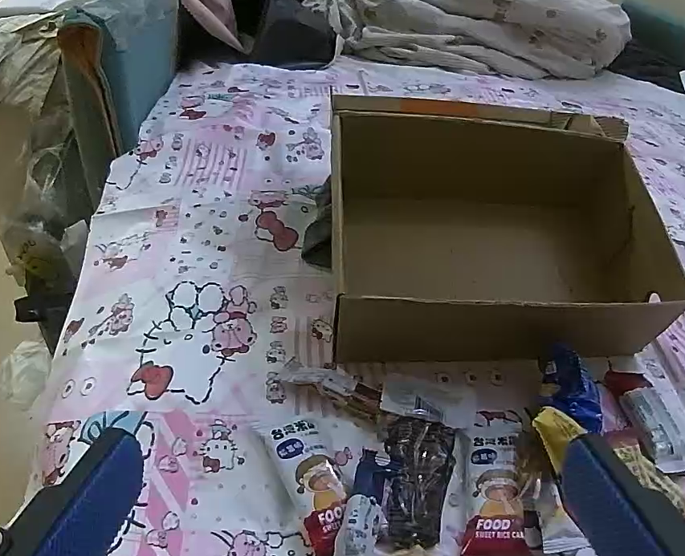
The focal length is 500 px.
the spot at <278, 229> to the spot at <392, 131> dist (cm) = 16.1
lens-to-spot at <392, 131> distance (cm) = 41.3
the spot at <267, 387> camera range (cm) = 35.0
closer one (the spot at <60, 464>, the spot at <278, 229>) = spot at <60, 464>
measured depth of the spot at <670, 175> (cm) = 67.3
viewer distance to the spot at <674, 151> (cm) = 76.1
